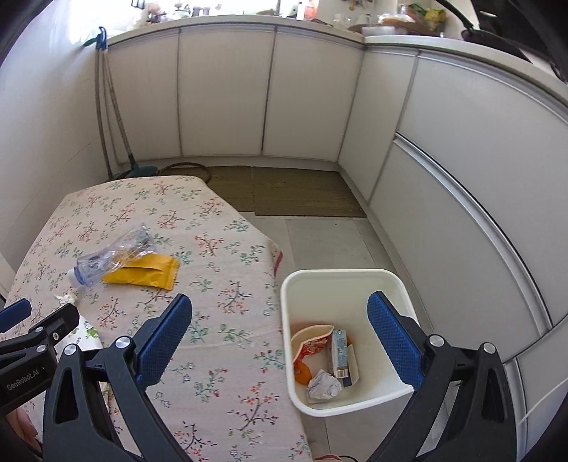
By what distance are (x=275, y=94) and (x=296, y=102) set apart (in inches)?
4.13

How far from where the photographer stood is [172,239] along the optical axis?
1.190 feet

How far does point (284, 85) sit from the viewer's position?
2.598ft

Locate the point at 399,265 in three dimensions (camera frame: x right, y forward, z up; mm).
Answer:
(417, 677, -105)

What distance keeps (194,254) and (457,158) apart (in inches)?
24.37

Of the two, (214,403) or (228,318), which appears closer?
(214,403)

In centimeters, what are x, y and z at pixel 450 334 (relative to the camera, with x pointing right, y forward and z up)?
(43.5, 38.7, -25.5)

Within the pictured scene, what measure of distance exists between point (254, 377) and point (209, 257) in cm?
20.1

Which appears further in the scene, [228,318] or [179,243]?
[179,243]

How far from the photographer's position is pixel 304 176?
1.095m

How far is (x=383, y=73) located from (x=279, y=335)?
2.966ft

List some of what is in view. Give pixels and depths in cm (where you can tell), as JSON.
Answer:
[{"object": "woven mat", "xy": [305, 192], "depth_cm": 99.3}, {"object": "crumpled paper ball", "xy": [323, 386], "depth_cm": 38.5}, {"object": "white bin", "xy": [359, 402]}, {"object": "red-and-white wrapper", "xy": [312, 347], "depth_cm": 46.2}, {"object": "small carton", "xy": [342, 355], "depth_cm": 42.7}]

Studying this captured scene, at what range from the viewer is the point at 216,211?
0.445m

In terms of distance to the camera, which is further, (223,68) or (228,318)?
(223,68)

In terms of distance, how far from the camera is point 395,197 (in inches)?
25.75

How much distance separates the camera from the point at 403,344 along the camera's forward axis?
69 mm

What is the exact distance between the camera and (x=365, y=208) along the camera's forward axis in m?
0.921

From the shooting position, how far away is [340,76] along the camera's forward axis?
0.770 meters
